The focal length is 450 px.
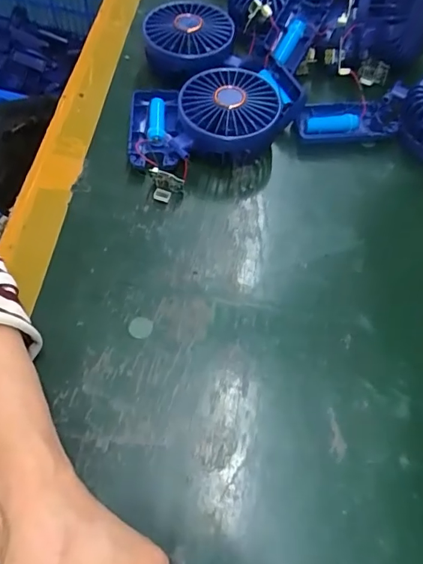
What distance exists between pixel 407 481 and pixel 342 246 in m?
0.179

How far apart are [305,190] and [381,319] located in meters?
0.136

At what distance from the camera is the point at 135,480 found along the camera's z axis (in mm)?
276

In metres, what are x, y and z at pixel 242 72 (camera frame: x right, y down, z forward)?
(0.027, -0.185, 0.404)

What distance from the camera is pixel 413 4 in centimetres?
39.8

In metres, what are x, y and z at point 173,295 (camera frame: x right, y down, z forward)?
(-0.028, 0.010, 0.338)

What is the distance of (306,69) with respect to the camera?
47.2 centimetres

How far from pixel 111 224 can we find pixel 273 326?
6.11 inches

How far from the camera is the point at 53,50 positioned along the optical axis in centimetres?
121.6

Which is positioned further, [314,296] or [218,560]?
[314,296]

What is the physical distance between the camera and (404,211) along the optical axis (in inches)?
14.90

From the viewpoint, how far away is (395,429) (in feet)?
0.961

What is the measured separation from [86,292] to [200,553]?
190mm

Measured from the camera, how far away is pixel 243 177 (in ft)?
1.317

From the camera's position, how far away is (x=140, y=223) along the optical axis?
37.1 centimetres

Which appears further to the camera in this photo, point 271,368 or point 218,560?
point 271,368

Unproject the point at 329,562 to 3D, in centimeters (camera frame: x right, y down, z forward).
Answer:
(6.9, 16.4, 25.6)

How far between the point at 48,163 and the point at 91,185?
0.147 feet

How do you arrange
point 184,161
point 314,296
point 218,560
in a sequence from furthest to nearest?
point 184,161 > point 314,296 > point 218,560

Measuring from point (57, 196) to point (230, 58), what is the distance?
0.212 meters

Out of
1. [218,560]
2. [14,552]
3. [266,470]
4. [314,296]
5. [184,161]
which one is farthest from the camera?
[184,161]

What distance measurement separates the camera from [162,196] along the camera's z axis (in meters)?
0.382

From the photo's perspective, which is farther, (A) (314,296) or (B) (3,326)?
(A) (314,296)
